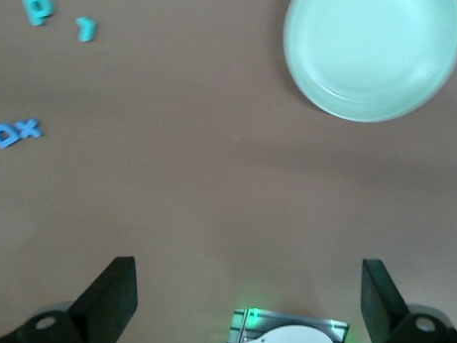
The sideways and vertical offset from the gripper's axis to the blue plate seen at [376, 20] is 12.7 centimeters to the right and 15.1 centimeters up.
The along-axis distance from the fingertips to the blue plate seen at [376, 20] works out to 29.5 centimeters.
